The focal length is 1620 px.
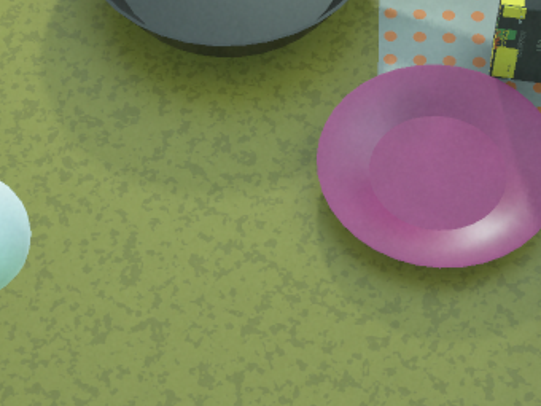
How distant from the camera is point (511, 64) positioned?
1238mm

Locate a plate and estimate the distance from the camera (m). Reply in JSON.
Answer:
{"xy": [439, 166], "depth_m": 1.207}

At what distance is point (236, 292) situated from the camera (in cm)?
115.6

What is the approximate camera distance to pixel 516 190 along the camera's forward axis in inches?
46.88

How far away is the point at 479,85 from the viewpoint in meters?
1.233

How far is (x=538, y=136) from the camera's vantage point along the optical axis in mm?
1208
